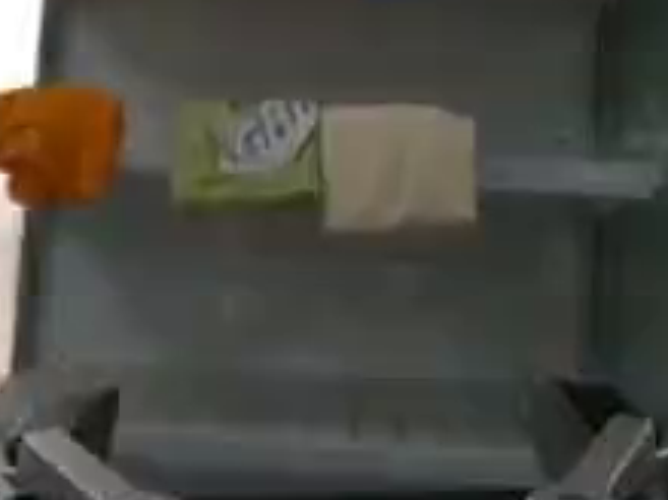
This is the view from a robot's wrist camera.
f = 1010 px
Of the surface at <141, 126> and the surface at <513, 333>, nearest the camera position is the surface at <141, 126>.
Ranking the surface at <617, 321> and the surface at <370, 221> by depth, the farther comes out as the surface at <617, 321>.
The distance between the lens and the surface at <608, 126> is 1.53 m.
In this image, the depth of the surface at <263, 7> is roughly 1.65 m.
